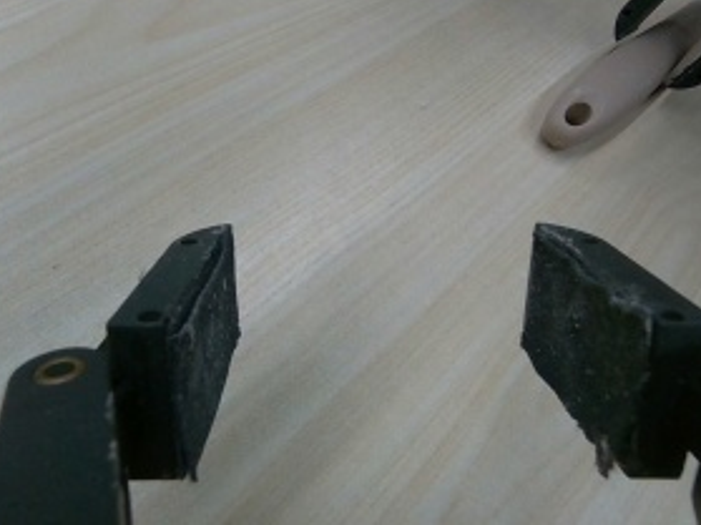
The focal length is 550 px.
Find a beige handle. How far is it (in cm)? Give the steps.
Location: (621, 79)
Endpoints: (606, 56), (647, 97)
Apparent size = sqrt((647 - 606)^2 + (97 - 56)^2) = 58 px
True size: about 2.4 cm
Distance = focal length * true size / apparent size = 550 * 2.4 / 58 = 22.8 cm
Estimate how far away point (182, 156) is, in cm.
17.4
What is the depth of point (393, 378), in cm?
15.4
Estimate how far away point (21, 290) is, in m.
0.143
